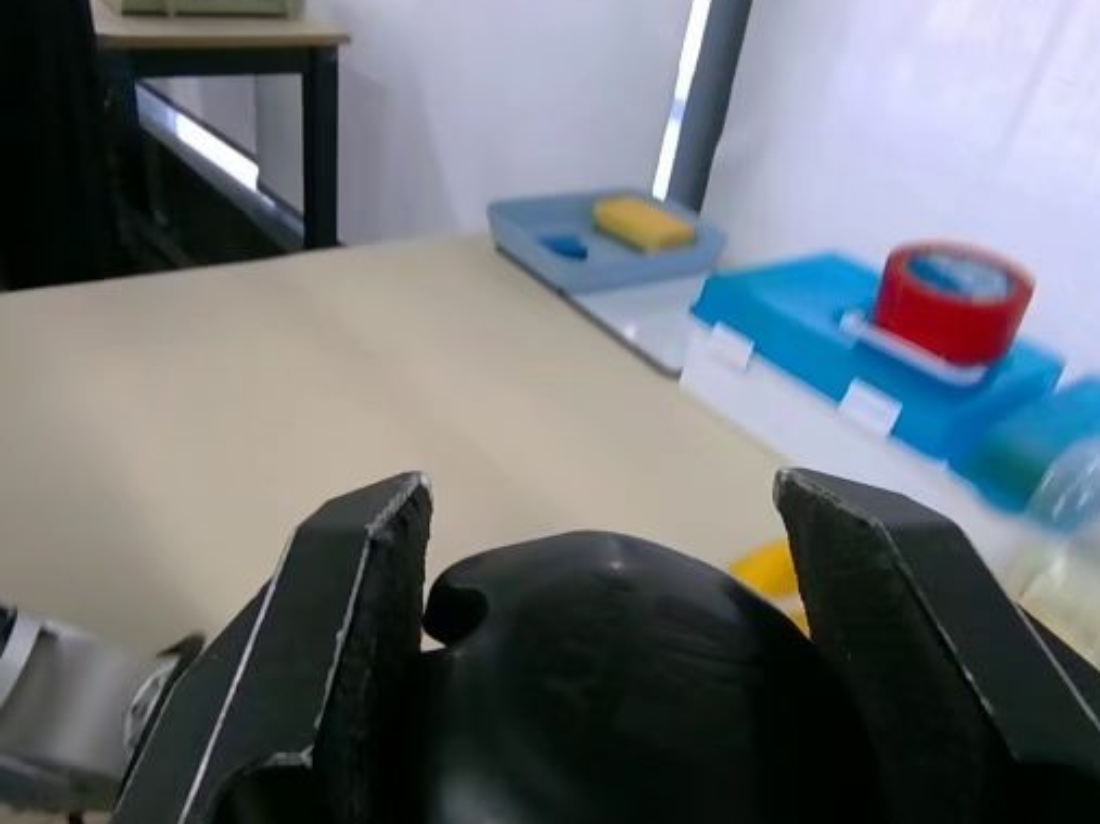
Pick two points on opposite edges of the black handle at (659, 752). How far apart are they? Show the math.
Actual size ≈ 4.0 cm
Opposite edges: (406, 752), (868, 752)
Size in pixels = 868 − 406 = 462 px
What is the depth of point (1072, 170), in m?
0.761
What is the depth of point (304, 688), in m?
0.060
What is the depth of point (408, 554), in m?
0.087
